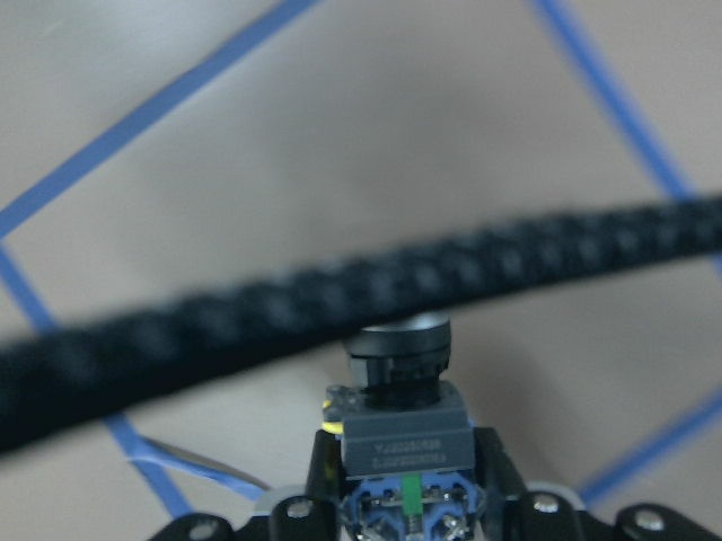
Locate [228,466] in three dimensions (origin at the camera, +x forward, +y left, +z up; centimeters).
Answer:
(22.2, 5.8, -8.2)

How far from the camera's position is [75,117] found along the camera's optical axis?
0.220 meters

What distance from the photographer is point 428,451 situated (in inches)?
5.41

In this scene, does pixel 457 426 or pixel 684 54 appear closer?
pixel 457 426

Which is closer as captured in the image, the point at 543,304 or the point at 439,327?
the point at 439,327

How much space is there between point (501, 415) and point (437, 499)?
3.41 inches

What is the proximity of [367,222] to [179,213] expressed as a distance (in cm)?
7.9

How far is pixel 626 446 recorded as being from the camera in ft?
0.713

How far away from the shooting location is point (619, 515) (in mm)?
106

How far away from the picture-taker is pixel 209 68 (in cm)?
21.8

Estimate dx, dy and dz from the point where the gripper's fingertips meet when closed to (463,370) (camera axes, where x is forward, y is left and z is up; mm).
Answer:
(58, -29, 17)

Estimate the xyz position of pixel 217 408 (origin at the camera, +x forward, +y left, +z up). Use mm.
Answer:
(222, 62, -58)

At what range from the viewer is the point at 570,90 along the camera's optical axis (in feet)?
0.705

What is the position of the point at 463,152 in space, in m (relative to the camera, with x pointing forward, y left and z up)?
(0.217, -0.041, 0.050)

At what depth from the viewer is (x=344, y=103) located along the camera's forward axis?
21.7 centimetres

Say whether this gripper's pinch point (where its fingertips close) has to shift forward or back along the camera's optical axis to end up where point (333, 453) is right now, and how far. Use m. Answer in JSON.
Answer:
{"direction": "back", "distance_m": 0.019}

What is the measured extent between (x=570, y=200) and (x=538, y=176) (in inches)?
0.64

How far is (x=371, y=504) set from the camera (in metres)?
0.140

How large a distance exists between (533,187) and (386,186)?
61 millimetres

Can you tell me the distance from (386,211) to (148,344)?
0.105m

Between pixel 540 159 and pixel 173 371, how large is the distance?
165mm

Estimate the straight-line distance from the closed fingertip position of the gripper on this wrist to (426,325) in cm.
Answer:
4.4

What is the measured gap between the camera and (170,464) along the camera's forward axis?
223 millimetres

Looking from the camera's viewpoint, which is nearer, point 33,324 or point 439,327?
point 439,327

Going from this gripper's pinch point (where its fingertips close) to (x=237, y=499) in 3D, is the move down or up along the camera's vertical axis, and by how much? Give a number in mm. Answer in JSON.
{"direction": "down", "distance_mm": 39}
